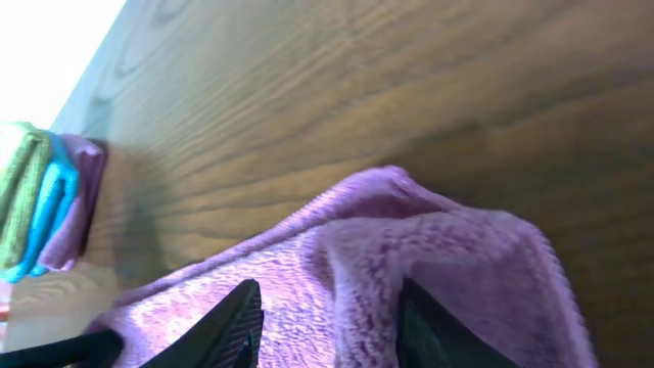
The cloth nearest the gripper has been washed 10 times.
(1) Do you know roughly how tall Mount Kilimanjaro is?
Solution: Mount Kilimanjaro is about 5,895 metres tall.
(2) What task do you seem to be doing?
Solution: I seem to be folding a purple cloth on a wooden table.
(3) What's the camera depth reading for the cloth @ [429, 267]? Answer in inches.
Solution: 3.8 inches.
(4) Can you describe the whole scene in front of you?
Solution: A rumpled purple cloth lies on a brown wooden surface, with dark gripper fingers reaching in from the bottom of the view. At the left there is a stack of folded cloths in green, blue and purple. The area beyond the surface is pale and blurry.
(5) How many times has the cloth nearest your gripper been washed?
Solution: 10 times
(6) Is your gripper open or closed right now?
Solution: My gripper is partly open, with a gap between its fingers.
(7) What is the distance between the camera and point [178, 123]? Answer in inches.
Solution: 10.2 inches.
